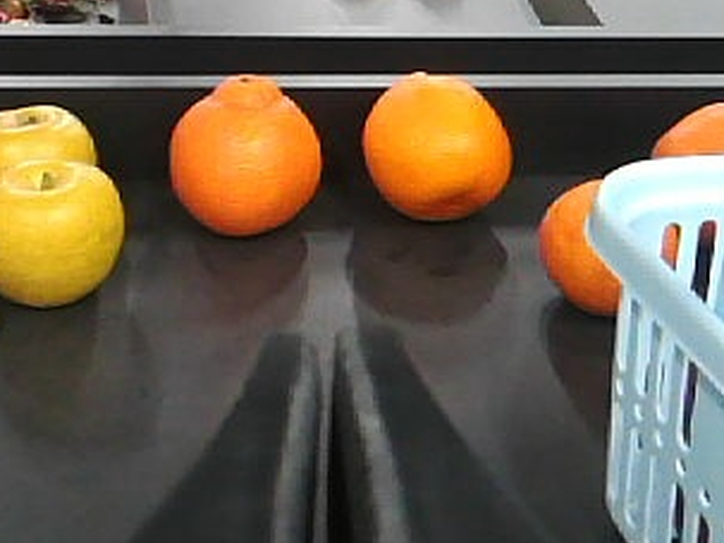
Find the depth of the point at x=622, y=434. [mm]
479mm.

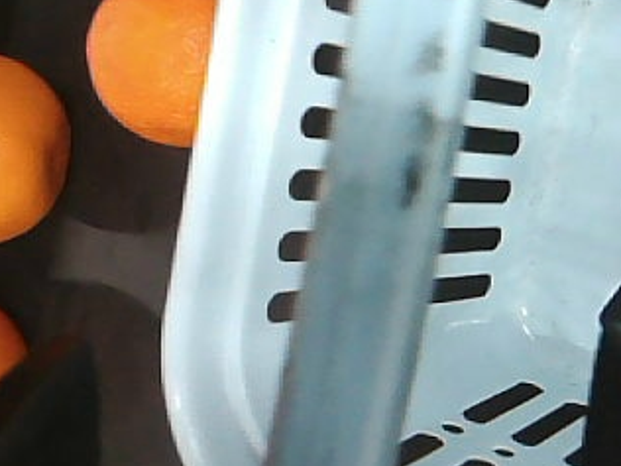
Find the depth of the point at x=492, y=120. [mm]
297mm.

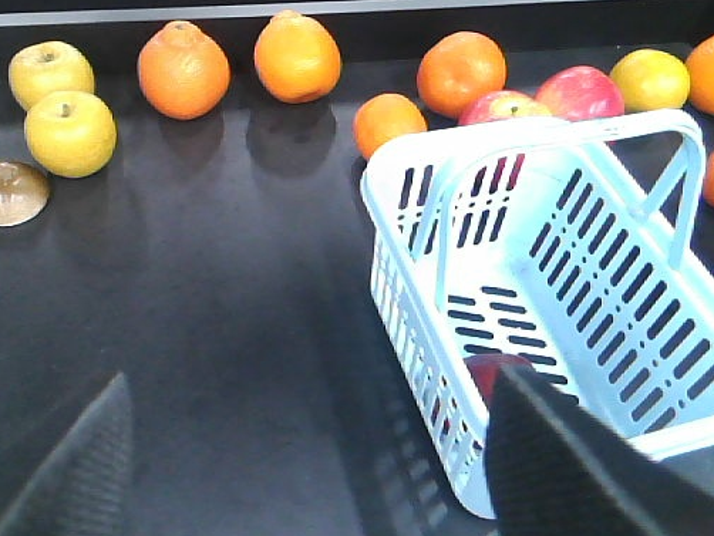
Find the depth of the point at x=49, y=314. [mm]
564mm.

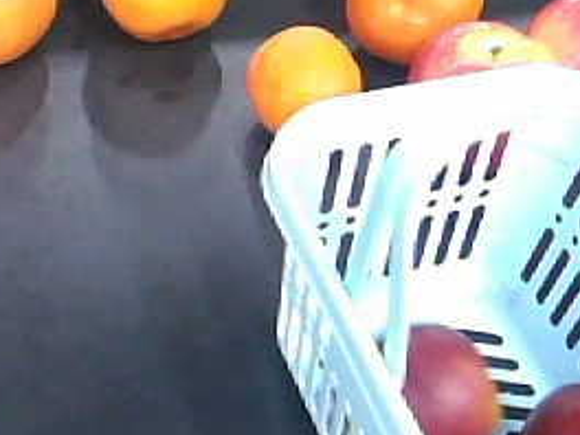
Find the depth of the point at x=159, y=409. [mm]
570mm.

